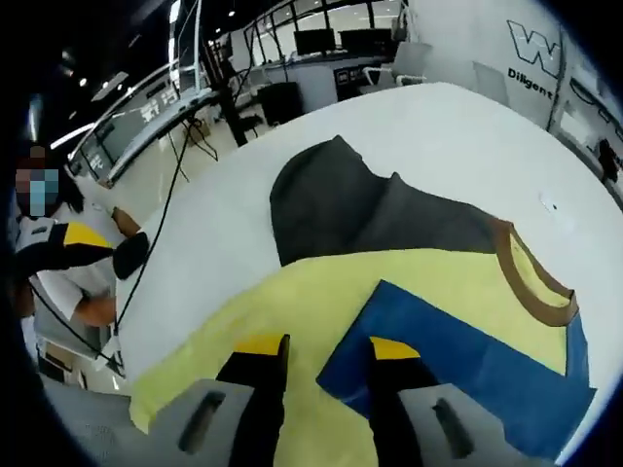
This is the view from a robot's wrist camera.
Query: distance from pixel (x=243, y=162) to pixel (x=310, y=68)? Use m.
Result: approx 1.865 meters
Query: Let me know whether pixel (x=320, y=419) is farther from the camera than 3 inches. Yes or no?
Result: yes
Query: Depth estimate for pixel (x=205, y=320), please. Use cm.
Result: I'd estimate 15.2 centimeters.
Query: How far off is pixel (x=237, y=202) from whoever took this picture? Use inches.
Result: Depth: 9.2 inches.
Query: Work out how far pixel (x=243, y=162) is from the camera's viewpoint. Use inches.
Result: 11.5 inches or so.
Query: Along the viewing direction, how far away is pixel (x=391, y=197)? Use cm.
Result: Its depth is about 18.3 centimeters.
